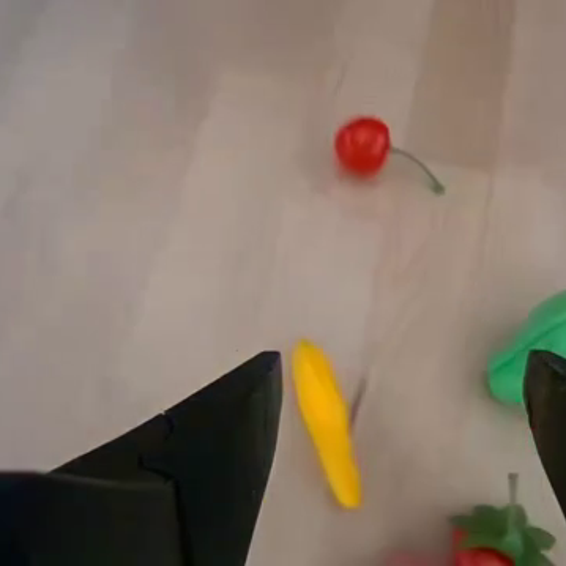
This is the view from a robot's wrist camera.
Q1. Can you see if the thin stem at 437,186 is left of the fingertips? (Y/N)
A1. N.

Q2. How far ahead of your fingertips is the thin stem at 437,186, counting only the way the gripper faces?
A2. ~150 millimeters.

